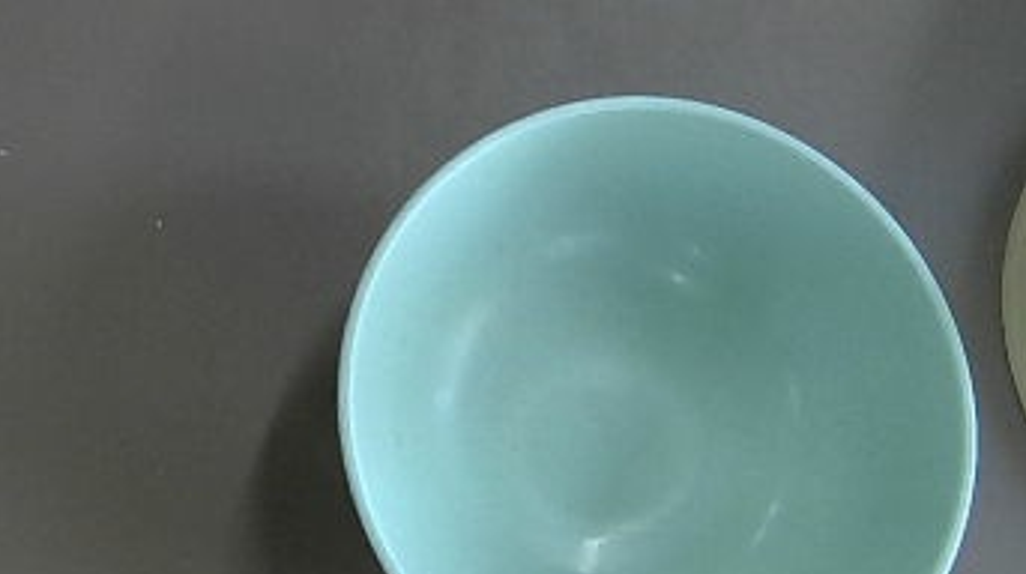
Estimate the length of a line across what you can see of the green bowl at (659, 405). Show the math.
True span ≈ 13.3 cm
Edges: (342, 421), (973, 421)
Apparent span = 973 − 342 = 631 px
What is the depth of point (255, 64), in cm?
36.4
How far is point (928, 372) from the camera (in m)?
0.298
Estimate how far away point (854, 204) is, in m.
0.302
